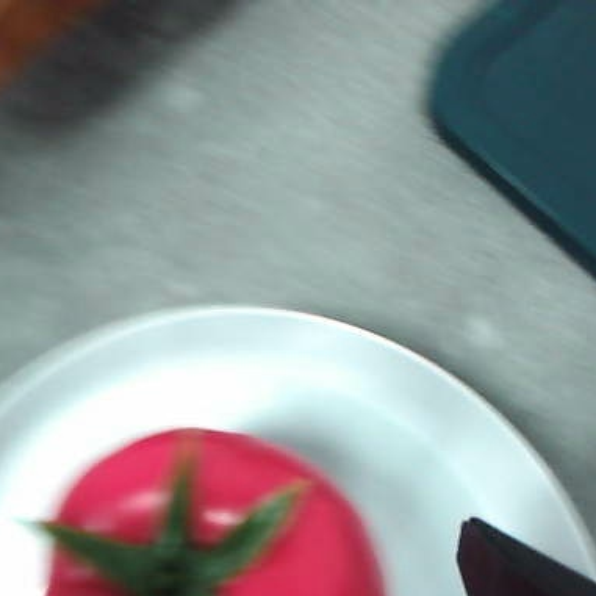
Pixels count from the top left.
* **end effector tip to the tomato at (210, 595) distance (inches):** 0.5
